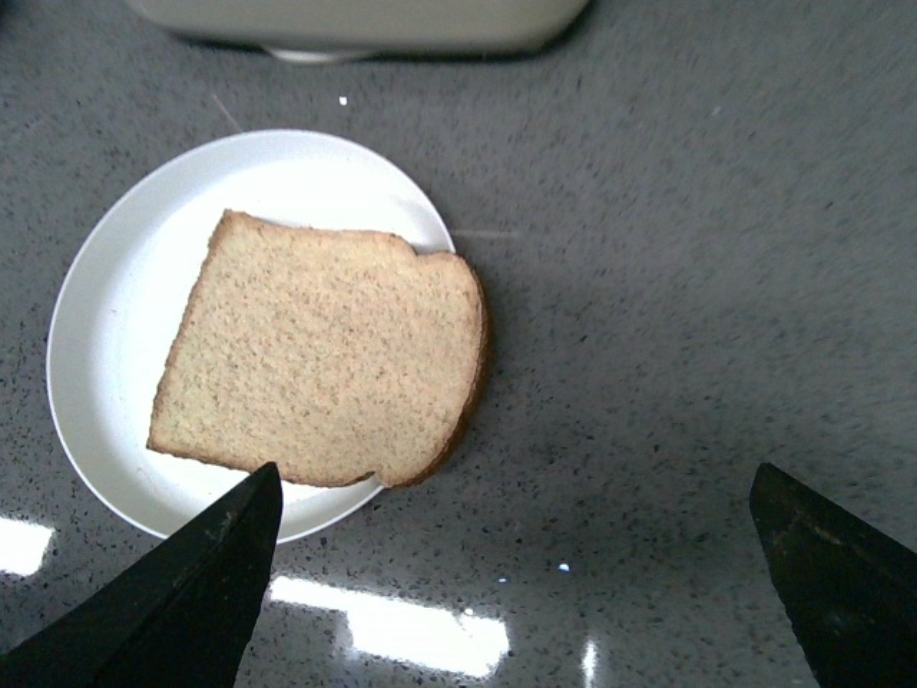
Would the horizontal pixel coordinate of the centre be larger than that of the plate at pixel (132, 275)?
yes
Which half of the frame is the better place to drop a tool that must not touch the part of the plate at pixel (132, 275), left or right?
right
